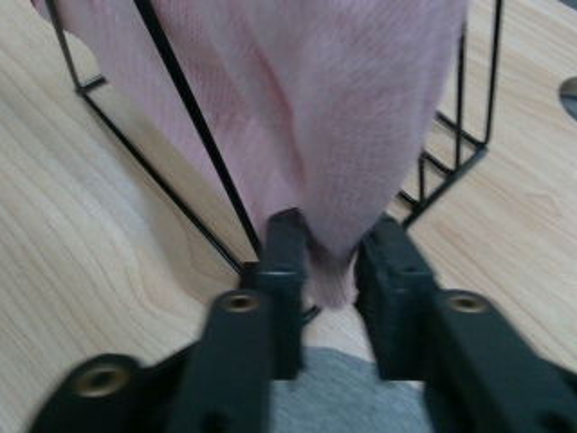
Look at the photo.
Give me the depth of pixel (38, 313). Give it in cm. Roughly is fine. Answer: 18 centimetres
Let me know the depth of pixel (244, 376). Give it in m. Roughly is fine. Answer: 0.05 metres
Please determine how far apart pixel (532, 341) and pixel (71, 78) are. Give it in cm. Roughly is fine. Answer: 29 centimetres
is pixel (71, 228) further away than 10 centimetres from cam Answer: yep
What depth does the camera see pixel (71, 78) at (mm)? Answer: 241 millimetres
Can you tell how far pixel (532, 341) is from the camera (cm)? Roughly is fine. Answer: 18 centimetres
